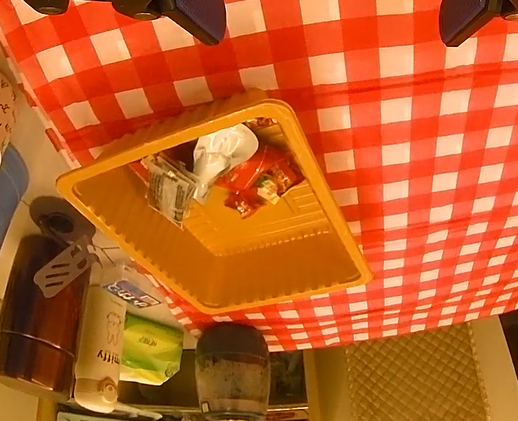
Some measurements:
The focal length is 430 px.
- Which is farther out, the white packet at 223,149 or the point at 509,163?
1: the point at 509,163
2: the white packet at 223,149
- 1
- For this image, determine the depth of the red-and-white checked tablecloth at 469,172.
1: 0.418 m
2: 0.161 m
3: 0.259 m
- 1
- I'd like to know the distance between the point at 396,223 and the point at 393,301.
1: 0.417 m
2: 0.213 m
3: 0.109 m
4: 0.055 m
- 2
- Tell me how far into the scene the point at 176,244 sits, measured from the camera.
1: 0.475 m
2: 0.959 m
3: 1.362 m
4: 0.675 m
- 1
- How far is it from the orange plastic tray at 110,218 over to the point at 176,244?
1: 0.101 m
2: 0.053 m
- 1
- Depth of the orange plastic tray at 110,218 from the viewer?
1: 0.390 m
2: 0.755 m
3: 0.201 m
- 1
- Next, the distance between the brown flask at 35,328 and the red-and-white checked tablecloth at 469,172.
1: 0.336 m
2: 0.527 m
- 2
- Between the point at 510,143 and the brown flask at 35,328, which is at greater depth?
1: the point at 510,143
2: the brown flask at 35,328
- 2
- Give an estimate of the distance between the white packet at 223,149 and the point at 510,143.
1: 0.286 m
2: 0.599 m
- 1
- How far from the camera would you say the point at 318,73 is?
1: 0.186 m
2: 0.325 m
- 2
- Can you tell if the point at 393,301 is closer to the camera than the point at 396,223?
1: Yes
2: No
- 2
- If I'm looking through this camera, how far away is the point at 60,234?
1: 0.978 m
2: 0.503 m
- 2
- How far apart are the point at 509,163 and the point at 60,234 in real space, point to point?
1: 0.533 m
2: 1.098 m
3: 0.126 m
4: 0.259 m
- 1
